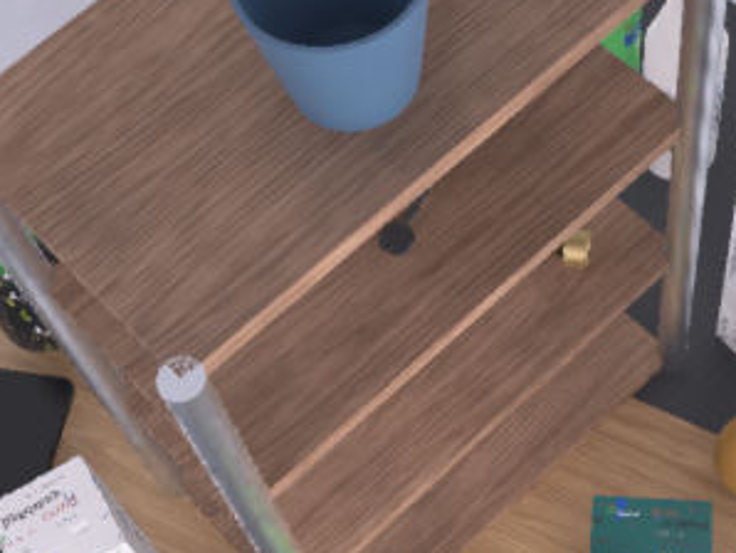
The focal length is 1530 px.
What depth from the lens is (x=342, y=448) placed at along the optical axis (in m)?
0.965

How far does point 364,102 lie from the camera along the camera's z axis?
0.686 meters

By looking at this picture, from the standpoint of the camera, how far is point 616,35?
1.173 metres

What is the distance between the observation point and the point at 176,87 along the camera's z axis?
738 millimetres

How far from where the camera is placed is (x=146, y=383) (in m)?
0.834

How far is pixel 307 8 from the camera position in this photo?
0.723m

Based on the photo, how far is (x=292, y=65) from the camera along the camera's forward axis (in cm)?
65.9

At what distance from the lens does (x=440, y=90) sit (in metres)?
0.717

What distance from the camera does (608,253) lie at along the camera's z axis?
3.307ft
